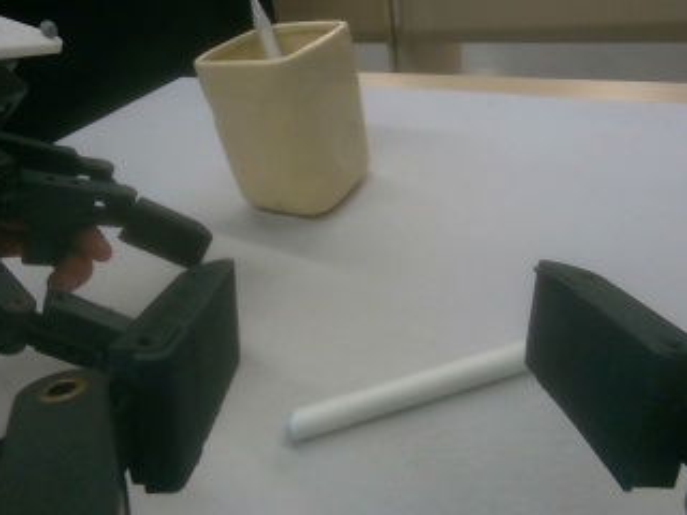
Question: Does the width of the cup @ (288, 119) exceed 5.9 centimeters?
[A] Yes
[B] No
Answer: [A]

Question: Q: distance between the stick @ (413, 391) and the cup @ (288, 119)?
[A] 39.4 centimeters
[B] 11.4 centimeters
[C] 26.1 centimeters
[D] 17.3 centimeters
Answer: [D]

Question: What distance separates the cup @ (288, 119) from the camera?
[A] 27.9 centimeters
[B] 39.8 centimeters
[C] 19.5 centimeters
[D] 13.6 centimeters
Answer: [A]

